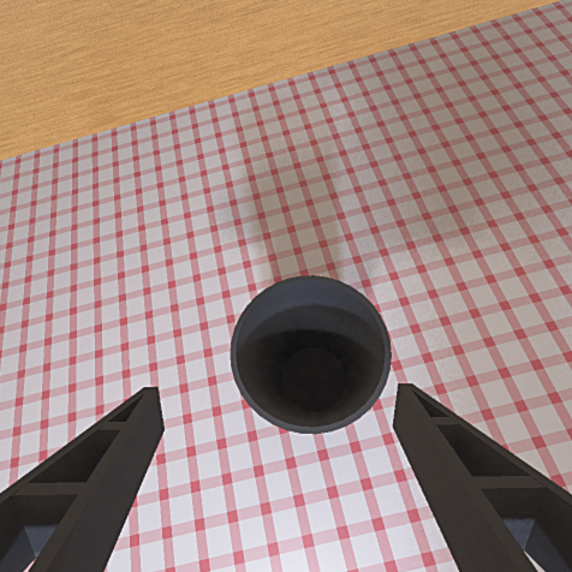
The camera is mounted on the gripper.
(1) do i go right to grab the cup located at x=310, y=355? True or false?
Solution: True.
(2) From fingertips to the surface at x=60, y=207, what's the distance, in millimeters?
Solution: 372 millimeters.
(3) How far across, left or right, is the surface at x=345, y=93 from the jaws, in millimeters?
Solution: Right: 78 millimeters.
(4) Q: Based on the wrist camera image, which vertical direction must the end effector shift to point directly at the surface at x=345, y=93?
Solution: Up.
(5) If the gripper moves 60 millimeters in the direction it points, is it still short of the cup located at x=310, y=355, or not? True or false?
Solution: True.
